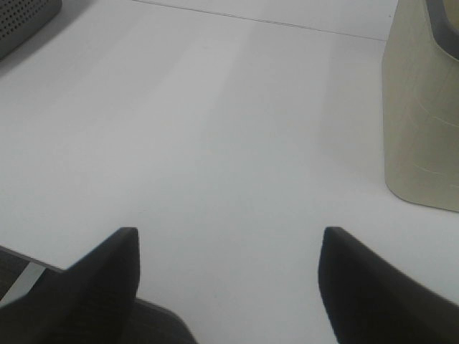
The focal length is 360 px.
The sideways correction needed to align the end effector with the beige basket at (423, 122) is nineteen centimetres right.
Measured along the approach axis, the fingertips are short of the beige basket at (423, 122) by twenty-three centimetres.
